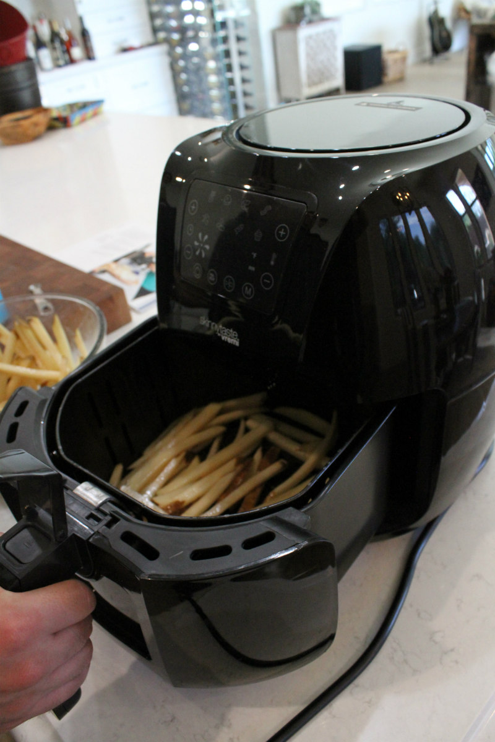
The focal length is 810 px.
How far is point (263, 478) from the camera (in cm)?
61.9
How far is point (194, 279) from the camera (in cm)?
61.0
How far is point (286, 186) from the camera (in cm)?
55.5
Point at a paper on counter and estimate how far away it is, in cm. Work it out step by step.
Location: (119, 262)
Endpoints: (78, 242), (155, 281)
Size in pixels = √((155 − 78)² + (281 − 242)²) = 86 px
True size ≈ 11.2 cm
Distance from the camera = focal length × true size ÷ size in pixels = 810 × 11.2 ÷ 86 = 105.5 cm
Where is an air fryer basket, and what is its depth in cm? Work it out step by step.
Location: (163, 396)
Endpoints: (47, 426), (315, 371)
Size in pixels = √((315 − 47)² + (426 − 371)²) = 274 px
True size ≈ 21.8 cm
Distance from the camera = focal length × true size ÷ size in pixels = 810 × 21.8 ÷ 274 = 64.4 cm
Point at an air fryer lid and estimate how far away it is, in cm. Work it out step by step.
Location: (352, 123)
Endpoints: (237, 133), (468, 115)
Size in pixels = √((468 − 237)² + (133 − 115)²) = 232 px
True size ≈ 17.2 cm
Distance from the camera = focal length × true size ÷ size in pixels = 810 × 17.2 ÷ 232 = 60.1 cm
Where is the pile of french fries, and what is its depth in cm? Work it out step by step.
Location: (229, 459)
Endpoints: (111, 483), (336, 433)
Size in pixels = √((336 − 111)² + (483 − 433)²) = 230 px
True size ≈ 18.3 cm
Distance from the camera = focal length × true size ÷ size in pixels = 810 × 18.3 ÷ 230 = 64.4 cm
